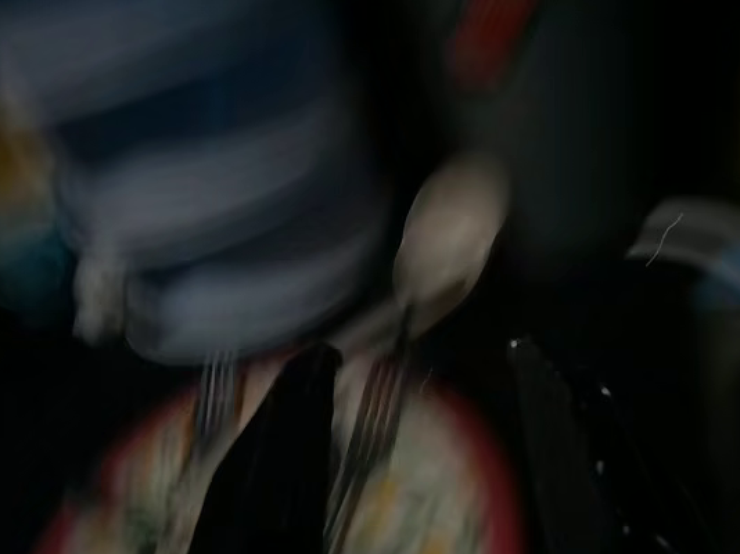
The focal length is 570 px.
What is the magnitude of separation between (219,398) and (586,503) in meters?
0.21

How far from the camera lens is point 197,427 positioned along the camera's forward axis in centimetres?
25.1

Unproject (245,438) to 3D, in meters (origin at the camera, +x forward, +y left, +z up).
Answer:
(0.081, 0.018, -0.023)

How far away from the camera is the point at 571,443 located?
7.8cm

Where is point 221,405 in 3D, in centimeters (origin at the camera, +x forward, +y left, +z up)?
(25.6, 6.7, -5.8)

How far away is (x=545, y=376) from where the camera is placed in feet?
0.30

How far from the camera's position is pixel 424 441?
21.1cm

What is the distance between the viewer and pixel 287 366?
9.8cm

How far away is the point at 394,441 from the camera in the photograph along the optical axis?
0.707ft

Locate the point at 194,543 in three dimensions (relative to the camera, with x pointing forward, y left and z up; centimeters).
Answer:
(6.8, 2.1, -3.2)

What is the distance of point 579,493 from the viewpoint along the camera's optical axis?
7.3 centimetres

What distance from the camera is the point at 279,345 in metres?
0.27

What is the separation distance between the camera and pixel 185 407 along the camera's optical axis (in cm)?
25.9
